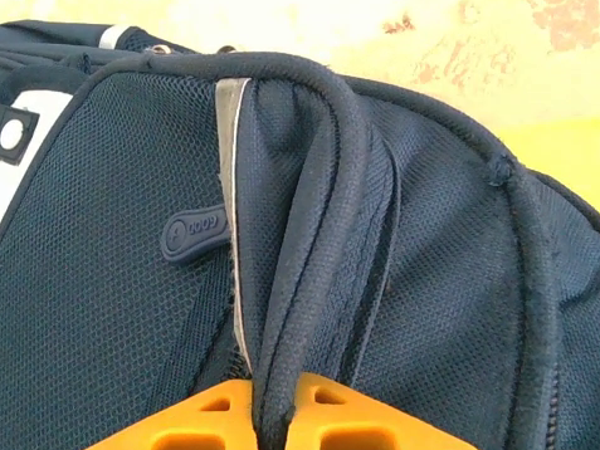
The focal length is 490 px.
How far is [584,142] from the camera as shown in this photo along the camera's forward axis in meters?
0.393

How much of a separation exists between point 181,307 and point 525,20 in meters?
0.433

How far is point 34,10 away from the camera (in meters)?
0.369

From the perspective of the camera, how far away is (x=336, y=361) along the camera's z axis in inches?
4.09

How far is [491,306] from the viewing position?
0.112m

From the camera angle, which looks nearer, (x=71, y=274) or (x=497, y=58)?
(x=71, y=274)

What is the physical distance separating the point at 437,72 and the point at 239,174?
339 mm

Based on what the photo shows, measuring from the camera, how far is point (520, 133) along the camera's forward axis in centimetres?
38.9

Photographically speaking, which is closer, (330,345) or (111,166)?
(330,345)

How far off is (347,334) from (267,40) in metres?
0.332

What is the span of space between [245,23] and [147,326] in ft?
1.086

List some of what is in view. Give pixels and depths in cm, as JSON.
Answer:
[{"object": "student bag", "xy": [94, 301], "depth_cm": 12.5}]

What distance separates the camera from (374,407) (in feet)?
0.255

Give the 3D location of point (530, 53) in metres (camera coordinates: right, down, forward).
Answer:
(0.192, -0.144, 0.421)

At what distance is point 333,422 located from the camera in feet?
0.239

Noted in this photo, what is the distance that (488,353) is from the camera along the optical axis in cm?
10.7

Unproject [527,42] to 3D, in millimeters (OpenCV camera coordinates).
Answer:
(192, -155, 426)
